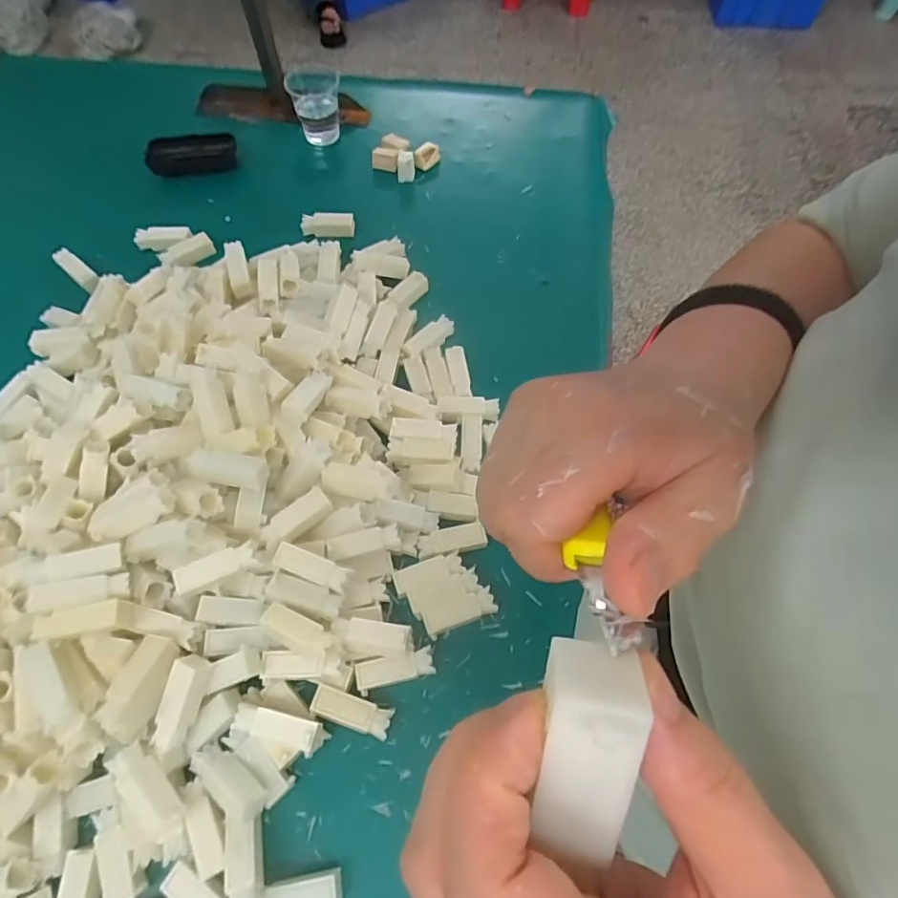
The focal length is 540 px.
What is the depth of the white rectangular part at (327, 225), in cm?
65.2
